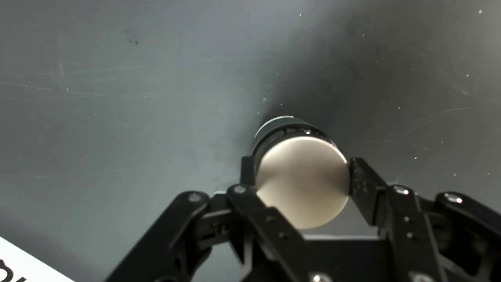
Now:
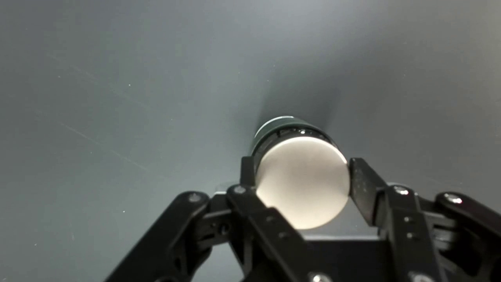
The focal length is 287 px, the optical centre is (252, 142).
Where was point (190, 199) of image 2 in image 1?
on the gripper
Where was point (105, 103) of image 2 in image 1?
out of view
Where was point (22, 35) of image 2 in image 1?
out of view
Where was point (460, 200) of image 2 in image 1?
on the gripper
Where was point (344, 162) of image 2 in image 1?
moved
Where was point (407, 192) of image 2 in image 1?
on the gripper
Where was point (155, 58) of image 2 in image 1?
out of view
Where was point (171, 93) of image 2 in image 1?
out of view
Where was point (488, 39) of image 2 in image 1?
out of view
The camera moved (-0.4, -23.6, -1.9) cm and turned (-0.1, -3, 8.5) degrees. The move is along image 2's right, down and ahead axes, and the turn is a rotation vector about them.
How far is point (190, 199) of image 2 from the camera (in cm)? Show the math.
Match in image 1: it moves with the camera, so can't triangulate
Depth ≈ 11.4 cm
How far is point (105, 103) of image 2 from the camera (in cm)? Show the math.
Match in image 1: out of view, so can't triangulate
Depth ≈ 28.4 cm
